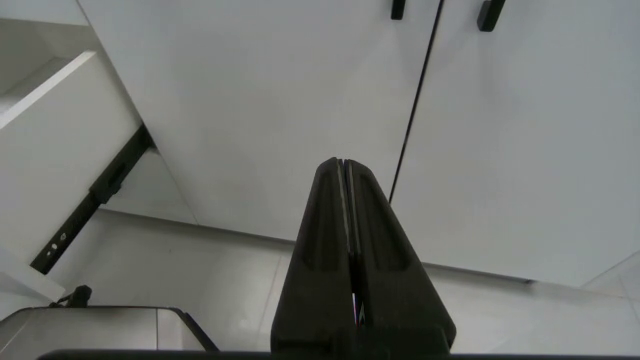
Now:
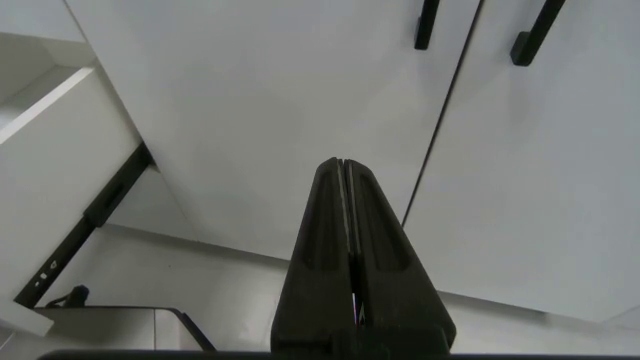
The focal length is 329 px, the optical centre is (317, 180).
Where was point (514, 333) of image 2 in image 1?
[502, 303]
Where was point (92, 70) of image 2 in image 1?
[94, 53]
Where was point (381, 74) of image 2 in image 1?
[363, 47]
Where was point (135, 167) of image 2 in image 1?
[136, 148]
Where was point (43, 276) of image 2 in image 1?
[54, 246]
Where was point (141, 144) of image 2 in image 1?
[142, 126]
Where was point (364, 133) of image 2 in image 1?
[350, 106]
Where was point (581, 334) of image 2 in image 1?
[565, 301]
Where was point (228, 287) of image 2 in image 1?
[227, 269]
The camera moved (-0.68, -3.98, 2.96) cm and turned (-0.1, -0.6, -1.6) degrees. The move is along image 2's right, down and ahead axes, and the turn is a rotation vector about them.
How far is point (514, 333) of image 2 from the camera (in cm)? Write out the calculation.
Match in image 1: (502, 303)
Lens distortion: small
Without the rotation = (502, 303) rotated by (0.1, 0.6, 1.6) degrees = (503, 308)
Disparity in y = 308 - 333 = -25 px
Pixels from centre = 308 - 180 = 128 px
Depth = (focal length * move down - pixels from centre * move ahead) / disparity = (329 * (-3.98) - 128 * 2.96) / (-25) = (-1309.42 - 378.88) / (-25) = -1688.3 / (-25) = 67.5 cm
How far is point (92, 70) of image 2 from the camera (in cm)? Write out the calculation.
Match in image 1: (94, 53)
Lens distortion: small
Without the rotation = (94, 53) rotated by (0.1, 0.6, 1.6) degrees = (102, 47)
Disparity in y = 47 - 70 = -23 px
Pixels from centre = 47 - 180 = -133 px
Depth = (focal length * move down - pixels from centre * move ahead) / disparity = (329 * (-3.98) - (-133) * 2.96) / (-23) = (-1309.42 - (-393.68)) / (-23) = -915.74 / (-23) = 39.8 cm
